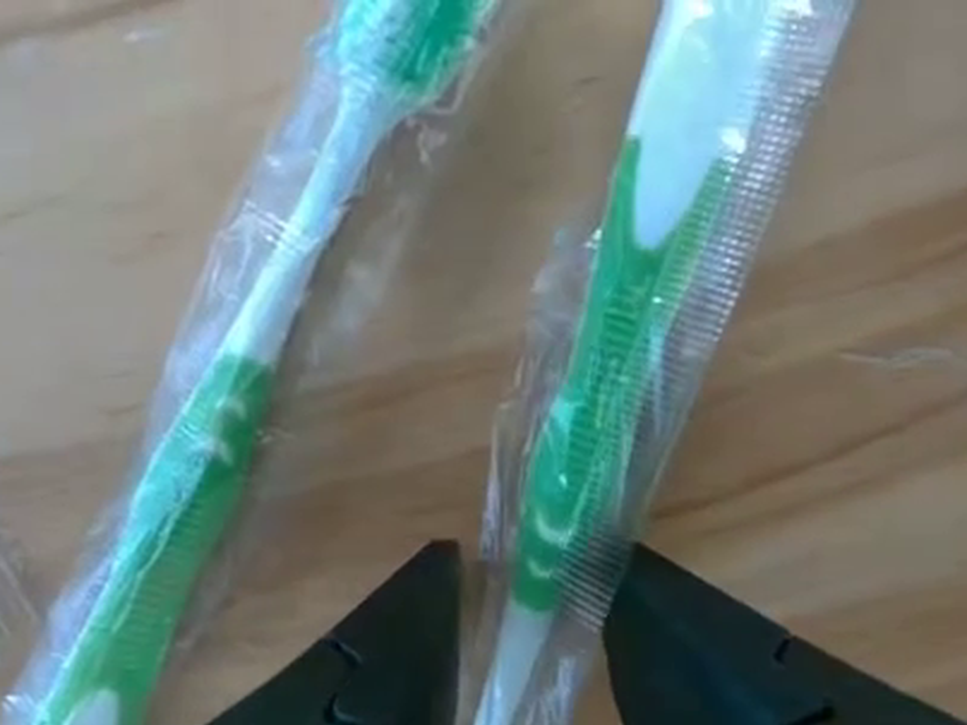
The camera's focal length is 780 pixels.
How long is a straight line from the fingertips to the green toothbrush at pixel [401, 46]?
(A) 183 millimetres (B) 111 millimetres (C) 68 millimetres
(C) 68 millimetres
